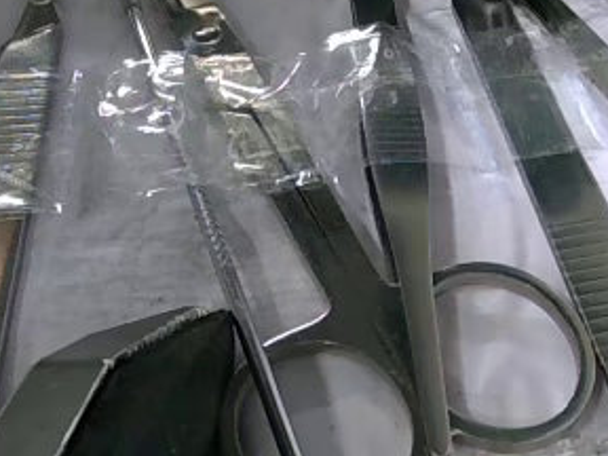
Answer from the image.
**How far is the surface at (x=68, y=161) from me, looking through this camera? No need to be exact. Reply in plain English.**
Roughly 5 in from the viewpoint.

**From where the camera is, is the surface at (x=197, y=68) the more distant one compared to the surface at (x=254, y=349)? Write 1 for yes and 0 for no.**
1

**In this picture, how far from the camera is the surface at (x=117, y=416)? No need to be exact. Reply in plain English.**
I'd estimate 3 in.

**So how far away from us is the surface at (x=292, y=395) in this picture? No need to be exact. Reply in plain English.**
Its depth is about 4 in.

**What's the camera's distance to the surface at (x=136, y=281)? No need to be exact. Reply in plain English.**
I'd say 5 in.

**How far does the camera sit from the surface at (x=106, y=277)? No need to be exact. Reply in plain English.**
Looks like 5 in.

